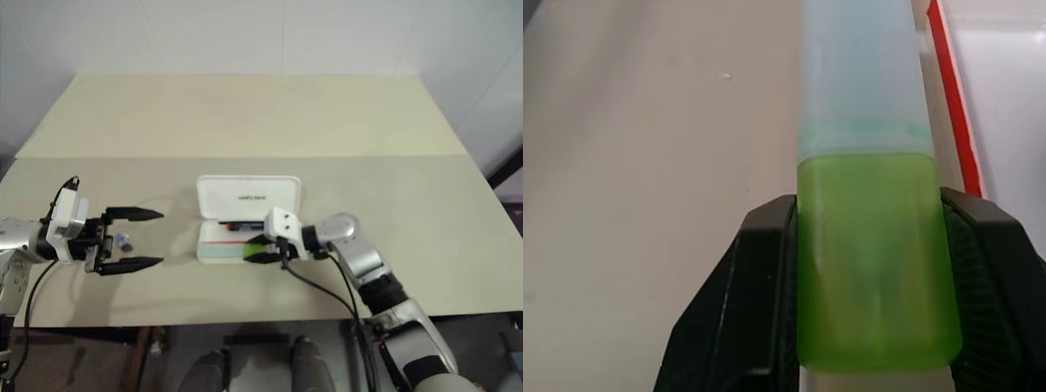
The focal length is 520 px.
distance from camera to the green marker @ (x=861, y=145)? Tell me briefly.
Roughly 93 mm.
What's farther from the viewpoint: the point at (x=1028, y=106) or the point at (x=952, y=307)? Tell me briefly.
The point at (x=1028, y=106), by depth.
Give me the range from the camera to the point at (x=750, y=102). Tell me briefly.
That's 158 mm.
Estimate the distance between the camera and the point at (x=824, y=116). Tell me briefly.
Somewhere near 99 mm.
